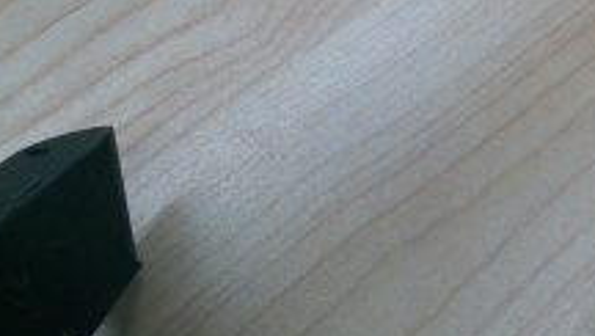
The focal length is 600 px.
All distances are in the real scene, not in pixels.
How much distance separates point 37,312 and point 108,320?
0.029 m

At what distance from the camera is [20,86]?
0.377 feet

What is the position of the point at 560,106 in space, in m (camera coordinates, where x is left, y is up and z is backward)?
(-0.047, 0.011, -0.100)

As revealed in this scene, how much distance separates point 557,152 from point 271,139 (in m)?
0.049

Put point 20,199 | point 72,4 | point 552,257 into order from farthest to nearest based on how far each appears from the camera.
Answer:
point 72,4 → point 552,257 → point 20,199

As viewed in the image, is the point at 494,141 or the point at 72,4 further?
the point at 72,4

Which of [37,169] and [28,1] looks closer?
[37,169]

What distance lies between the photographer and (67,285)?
7.4 cm

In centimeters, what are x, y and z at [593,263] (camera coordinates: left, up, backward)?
(-4.7, -1.5, -8.9)

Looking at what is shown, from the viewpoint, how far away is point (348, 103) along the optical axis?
10.6 centimetres

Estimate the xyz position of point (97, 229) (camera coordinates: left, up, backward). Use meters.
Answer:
(0.025, -0.008, -0.080)

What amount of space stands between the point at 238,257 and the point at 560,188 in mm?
54

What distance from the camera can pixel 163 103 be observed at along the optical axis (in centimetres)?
11.0

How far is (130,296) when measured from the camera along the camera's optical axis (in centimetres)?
9.7

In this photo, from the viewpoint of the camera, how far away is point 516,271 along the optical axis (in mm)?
91

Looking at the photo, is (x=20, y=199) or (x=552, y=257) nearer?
(x=20, y=199)

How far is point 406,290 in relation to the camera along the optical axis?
3.62 inches

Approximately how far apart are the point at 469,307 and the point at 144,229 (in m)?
0.054

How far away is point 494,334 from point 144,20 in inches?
3.31

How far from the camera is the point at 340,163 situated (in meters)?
0.101

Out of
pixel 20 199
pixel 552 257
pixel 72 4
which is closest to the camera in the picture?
pixel 20 199

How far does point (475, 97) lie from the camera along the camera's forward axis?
0.103 m

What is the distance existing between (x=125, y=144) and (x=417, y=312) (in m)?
0.057
